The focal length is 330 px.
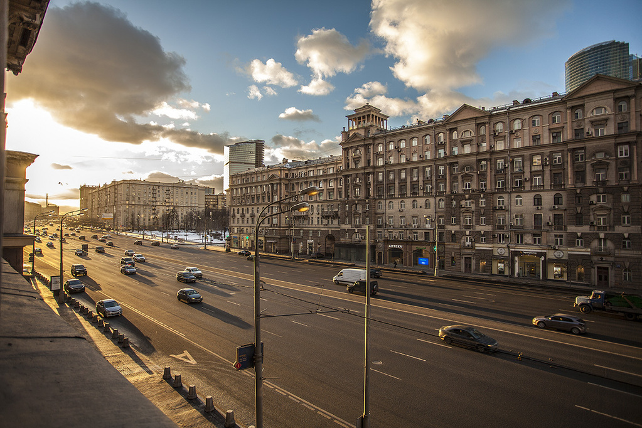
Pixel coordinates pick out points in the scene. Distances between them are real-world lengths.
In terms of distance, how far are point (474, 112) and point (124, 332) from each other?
5239 centimetres

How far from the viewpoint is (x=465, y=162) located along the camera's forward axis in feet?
169

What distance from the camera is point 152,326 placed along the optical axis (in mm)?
22844

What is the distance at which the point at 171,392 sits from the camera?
1406 centimetres

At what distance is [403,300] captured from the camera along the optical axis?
31453 millimetres

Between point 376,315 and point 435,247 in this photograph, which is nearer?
point 376,315

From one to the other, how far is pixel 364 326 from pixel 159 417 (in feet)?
71.6

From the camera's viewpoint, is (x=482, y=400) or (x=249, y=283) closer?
(x=482, y=400)

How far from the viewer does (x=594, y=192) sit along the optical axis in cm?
4097

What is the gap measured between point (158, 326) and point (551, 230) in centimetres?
4738

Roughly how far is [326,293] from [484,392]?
792 inches

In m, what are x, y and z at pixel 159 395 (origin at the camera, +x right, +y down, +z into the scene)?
(-6.73, 7.58, 13.73)

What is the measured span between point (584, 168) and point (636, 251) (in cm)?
1123

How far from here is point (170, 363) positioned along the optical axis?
1708 centimetres

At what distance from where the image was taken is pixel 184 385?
14.8 metres

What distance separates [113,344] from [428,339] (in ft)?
62.4

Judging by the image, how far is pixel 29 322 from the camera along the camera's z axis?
4.16 m

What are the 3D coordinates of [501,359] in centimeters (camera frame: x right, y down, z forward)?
(990, 799, 1803)

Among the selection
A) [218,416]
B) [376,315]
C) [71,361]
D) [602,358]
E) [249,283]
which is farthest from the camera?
[249,283]

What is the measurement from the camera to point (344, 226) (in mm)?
65875

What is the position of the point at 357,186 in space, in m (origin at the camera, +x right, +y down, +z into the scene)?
(7.14, -5.48, 64.62)

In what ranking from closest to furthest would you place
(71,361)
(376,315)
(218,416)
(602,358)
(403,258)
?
(71,361)
(218,416)
(602,358)
(376,315)
(403,258)

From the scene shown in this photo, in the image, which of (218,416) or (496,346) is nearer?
(218,416)
